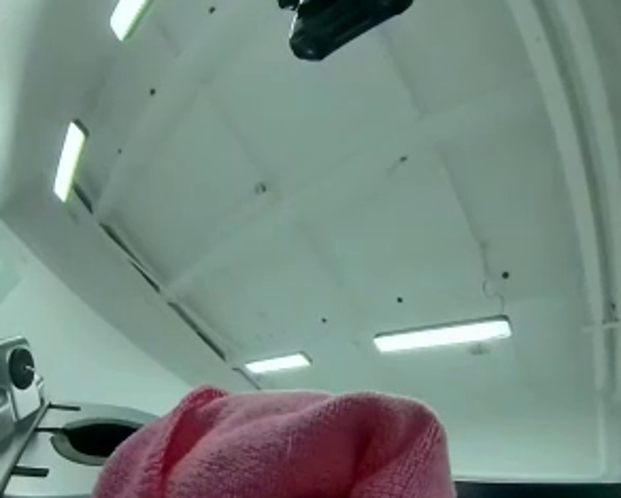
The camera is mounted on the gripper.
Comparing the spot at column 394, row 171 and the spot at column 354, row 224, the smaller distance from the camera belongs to the spot at column 394, row 171.
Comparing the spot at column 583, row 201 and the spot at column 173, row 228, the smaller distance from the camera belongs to the spot at column 583, row 201.
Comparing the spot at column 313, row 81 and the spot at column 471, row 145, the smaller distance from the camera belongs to the spot at column 471, row 145.
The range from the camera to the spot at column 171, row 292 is 4.6 meters.
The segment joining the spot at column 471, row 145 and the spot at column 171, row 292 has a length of 4.2 meters.
